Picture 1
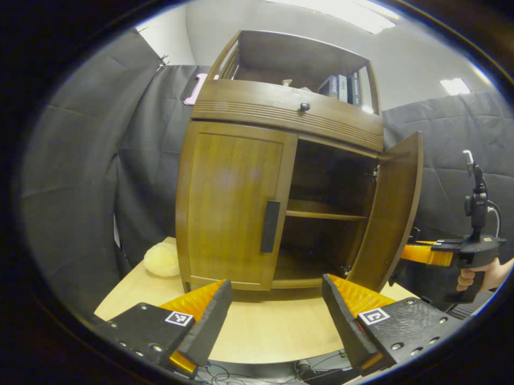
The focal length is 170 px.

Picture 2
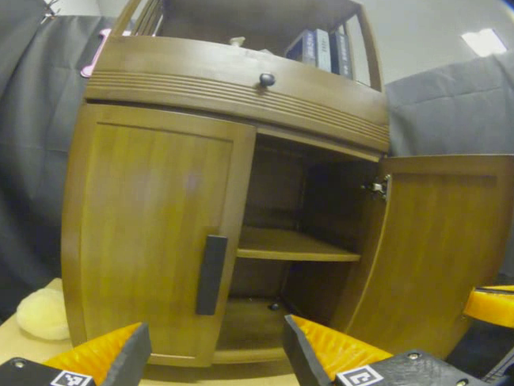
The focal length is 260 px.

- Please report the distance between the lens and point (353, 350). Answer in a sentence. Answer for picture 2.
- It's 8.8 cm away.
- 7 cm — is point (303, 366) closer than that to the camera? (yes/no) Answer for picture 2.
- No
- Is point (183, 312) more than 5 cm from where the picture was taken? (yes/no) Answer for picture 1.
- Yes
